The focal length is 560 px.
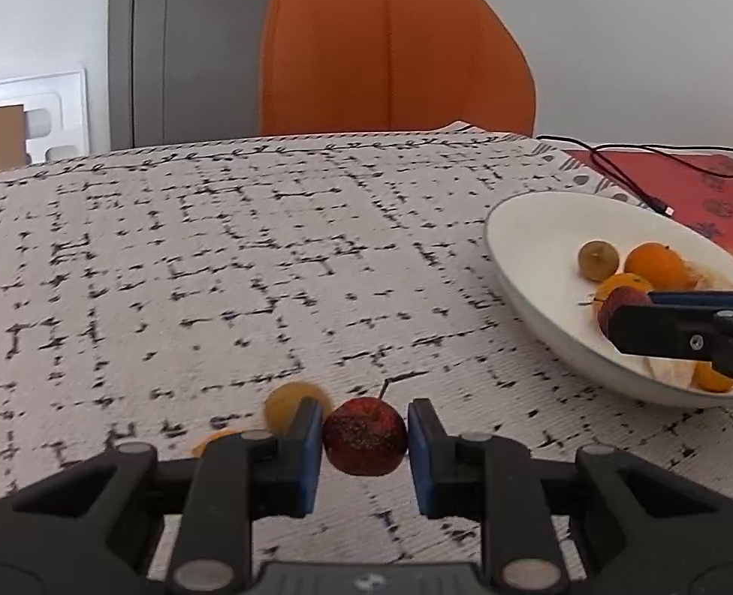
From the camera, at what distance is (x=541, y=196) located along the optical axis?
1.171 ft

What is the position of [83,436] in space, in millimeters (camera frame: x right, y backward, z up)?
(-112, -196, -56)

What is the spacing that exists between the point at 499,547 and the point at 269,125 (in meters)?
0.636

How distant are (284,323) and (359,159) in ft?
0.752

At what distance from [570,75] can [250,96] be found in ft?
3.168

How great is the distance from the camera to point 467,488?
9.7 centimetres

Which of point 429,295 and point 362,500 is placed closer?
point 362,500

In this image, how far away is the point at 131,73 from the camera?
1.407m

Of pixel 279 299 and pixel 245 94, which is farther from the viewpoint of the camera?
pixel 245 94

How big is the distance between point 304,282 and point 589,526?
234mm

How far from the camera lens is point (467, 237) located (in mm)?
371

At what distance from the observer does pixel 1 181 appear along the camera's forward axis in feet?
1.172

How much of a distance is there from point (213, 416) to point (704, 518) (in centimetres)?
19.2

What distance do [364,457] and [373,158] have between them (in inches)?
14.51

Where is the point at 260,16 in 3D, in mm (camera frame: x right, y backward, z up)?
(-315, -1481, 828)

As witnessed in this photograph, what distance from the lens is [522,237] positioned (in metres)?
0.332

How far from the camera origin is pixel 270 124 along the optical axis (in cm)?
64.0

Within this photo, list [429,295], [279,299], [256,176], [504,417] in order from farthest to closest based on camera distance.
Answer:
[256,176] → [429,295] → [279,299] → [504,417]

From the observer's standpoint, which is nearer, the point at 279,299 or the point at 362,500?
the point at 362,500

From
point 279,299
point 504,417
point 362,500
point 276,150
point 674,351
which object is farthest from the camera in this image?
point 276,150

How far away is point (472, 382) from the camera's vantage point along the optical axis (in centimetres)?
25.8

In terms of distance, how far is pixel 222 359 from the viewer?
0.805 ft

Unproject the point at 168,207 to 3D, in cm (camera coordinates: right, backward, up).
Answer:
(-13.1, -35.0, 5.9)
